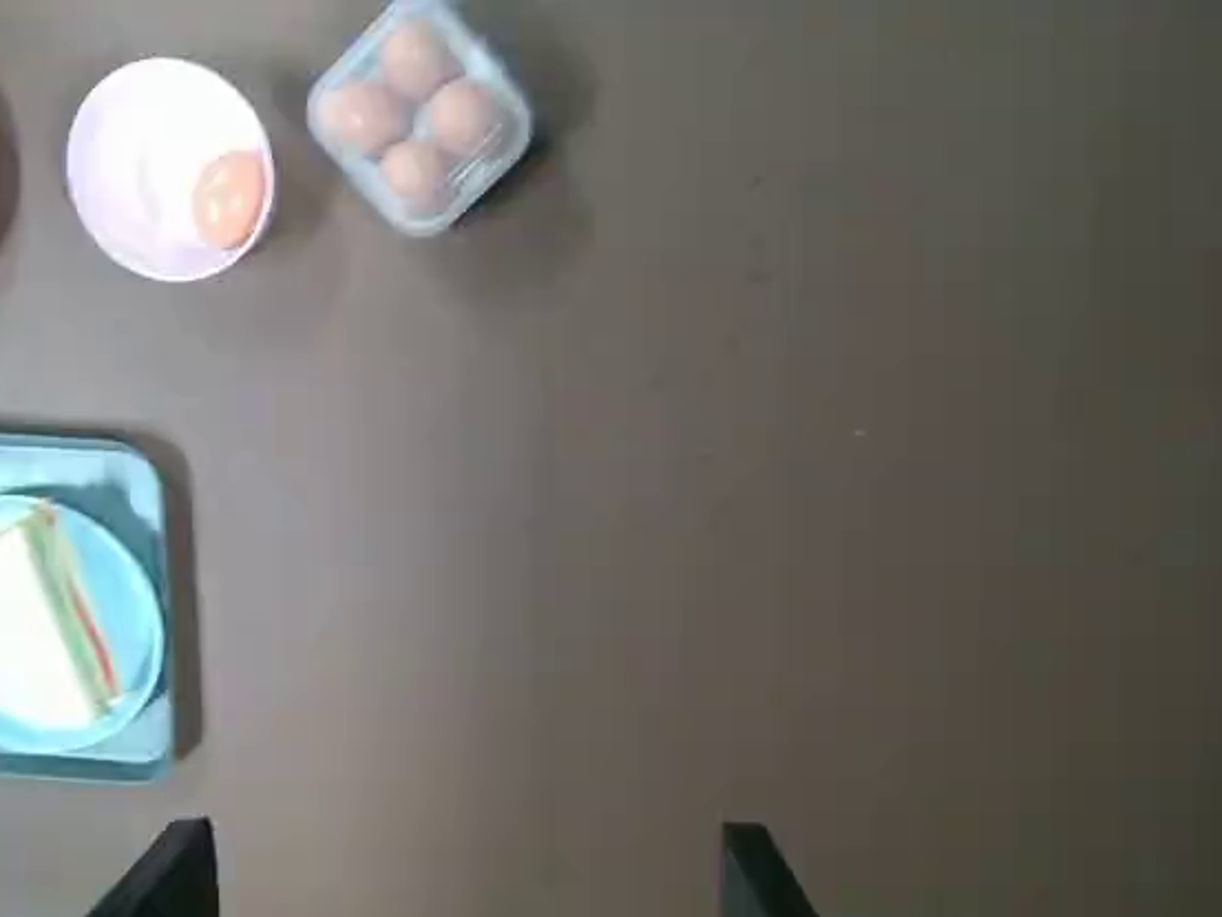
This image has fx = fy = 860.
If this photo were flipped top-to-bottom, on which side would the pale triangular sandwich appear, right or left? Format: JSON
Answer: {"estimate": "left"}
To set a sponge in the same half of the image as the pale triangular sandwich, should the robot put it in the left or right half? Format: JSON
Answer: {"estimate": "left"}
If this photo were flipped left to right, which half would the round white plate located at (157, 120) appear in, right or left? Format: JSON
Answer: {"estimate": "right"}
